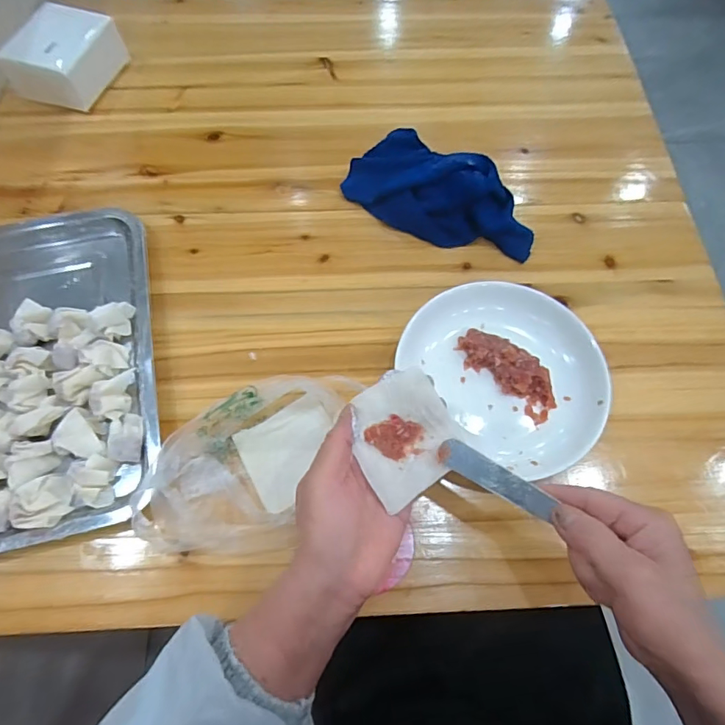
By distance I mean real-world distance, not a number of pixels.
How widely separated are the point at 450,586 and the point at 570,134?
49.1 centimetres

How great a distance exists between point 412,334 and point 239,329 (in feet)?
0.539

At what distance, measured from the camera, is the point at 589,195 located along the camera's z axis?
1.738 feet

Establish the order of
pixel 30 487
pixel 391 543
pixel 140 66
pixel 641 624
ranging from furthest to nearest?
pixel 140 66 > pixel 30 487 > pixel 391 543 > pixel 641 624

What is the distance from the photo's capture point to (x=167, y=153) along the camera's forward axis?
20.99 inches

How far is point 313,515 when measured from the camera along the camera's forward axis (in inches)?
11.31

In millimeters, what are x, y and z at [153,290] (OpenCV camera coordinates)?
(-198, -68, 455)

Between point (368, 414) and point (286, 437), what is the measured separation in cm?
9.7

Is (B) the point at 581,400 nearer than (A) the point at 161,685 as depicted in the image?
No

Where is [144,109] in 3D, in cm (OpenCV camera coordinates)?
(-25.3, -29.5, 55.8)

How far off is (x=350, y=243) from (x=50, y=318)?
28.4 centimetres

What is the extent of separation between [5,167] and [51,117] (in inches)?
3.20

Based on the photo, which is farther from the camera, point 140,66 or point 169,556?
point 140,66

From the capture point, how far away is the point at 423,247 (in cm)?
48.6

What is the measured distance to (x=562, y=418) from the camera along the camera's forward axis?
0.404 m

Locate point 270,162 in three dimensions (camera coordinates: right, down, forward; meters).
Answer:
(-0.102, -0.221, 0.530)

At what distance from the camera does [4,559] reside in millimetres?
359

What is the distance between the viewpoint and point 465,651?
18.43 inches

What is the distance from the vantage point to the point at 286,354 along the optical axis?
1.448 feet

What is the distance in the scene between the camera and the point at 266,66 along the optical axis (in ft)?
1.956

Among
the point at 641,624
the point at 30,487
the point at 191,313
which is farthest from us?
the point at 191,313

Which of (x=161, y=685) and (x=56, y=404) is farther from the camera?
(x=56, y=404)

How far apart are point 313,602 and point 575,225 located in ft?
1.466
